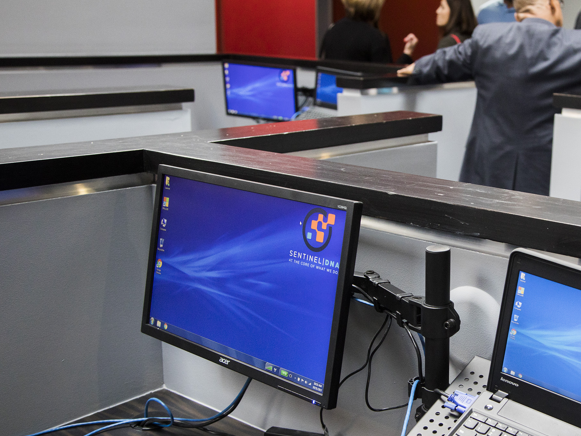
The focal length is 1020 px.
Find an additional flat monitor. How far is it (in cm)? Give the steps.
Location: (252, 278)
Edges: (157, 187), (339, 363)
Apparent size = sqrt((339 - 157)**2 + (363 - 187)**2) = 253 px
Physical size ~ 39.7 cm
Depth = focal length * physical size / apparent size = 1020 * 39.7 / 253 = 160.1 cm
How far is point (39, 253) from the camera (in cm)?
173.3
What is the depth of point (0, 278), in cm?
169.1
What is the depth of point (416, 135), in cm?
253.4
